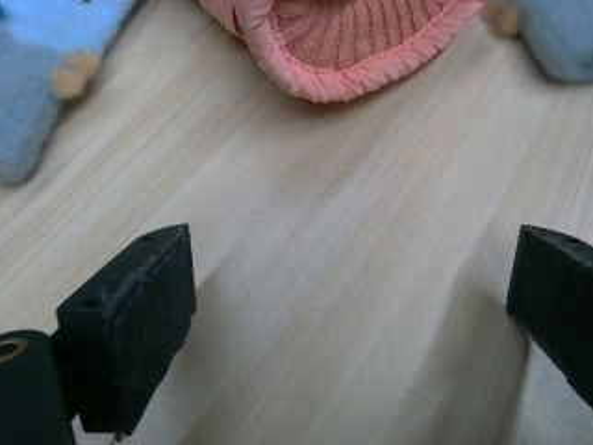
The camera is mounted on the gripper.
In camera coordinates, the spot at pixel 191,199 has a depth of 12.0 cm.
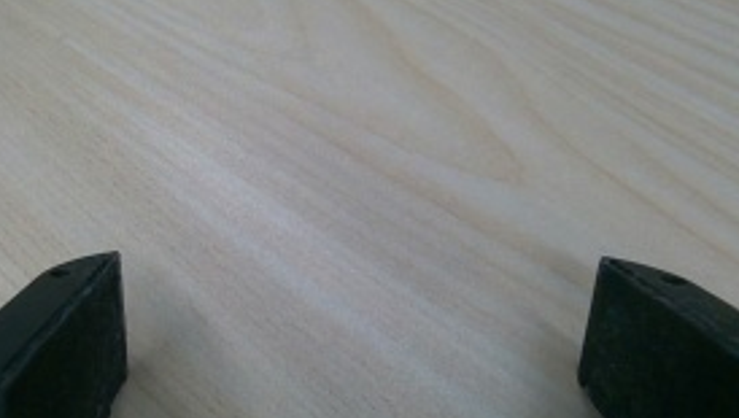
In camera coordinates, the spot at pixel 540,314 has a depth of 11.3 cm.
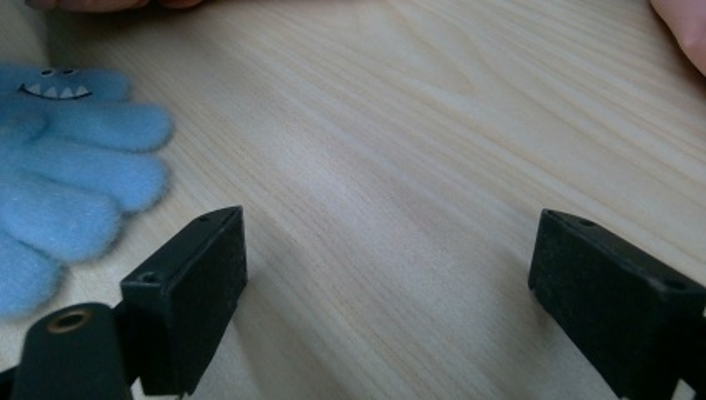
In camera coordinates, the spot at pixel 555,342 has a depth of 9.5 cm.
